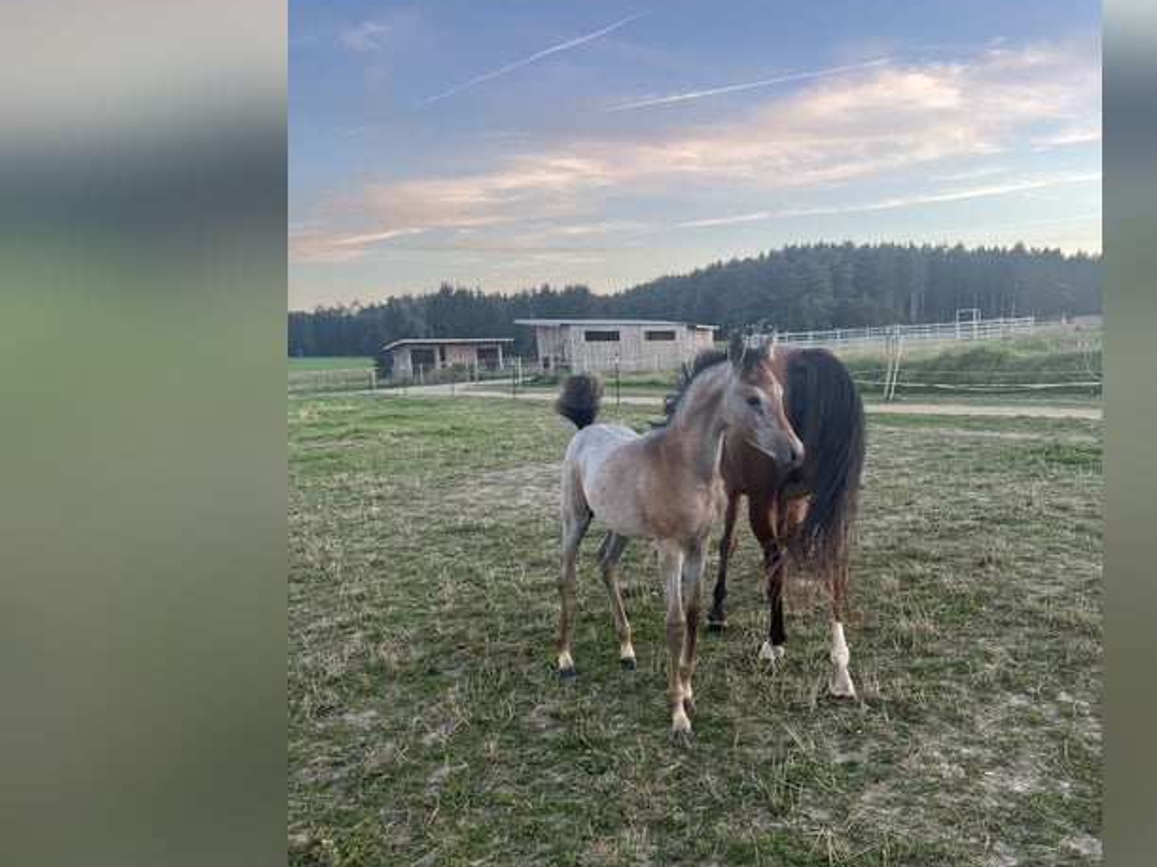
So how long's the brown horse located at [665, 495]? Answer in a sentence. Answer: From one end to the other, the brown horse located at [665, 495] is roughly 1.34 metres.
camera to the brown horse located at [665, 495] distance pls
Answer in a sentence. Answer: The z-distance from the camera to the brown horse located at [665, 495] is 3.17 metres.
